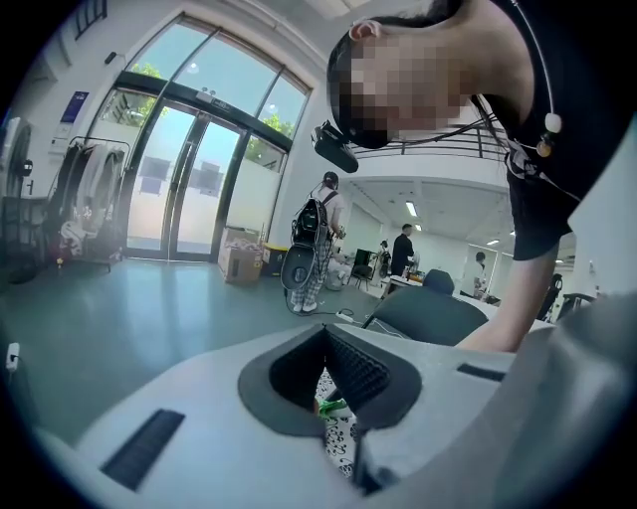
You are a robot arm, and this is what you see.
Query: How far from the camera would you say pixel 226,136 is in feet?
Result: 6.0 feet
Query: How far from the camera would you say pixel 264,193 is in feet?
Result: 8.6 feet
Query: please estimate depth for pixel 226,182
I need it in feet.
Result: 6.8 feet
